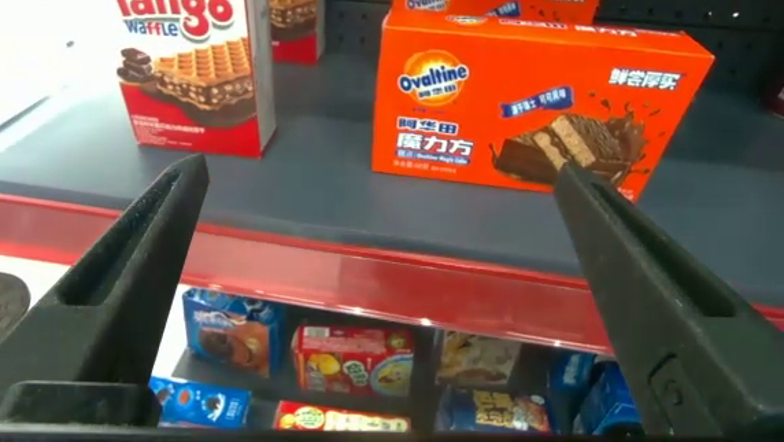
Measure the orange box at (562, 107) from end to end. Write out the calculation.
True span ≈ 17.1 cm
Edge pixels: (377, 91), (680, 118)
Span in pixels = √((680 − 377)² + (118 − 91)²) = 304 px
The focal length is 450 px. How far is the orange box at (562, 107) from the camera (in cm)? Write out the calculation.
Depth = focal length × true span / span in pixels = 450 × 17.1 / 304 = 25.3 cm
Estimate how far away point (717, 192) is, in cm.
30.5
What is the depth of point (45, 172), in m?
0.300
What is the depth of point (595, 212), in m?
0.105
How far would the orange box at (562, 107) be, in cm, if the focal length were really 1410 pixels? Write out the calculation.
Depth = focal length × true span / span in pixels = 1410 × 17.1 / 304 = 79.3 cm
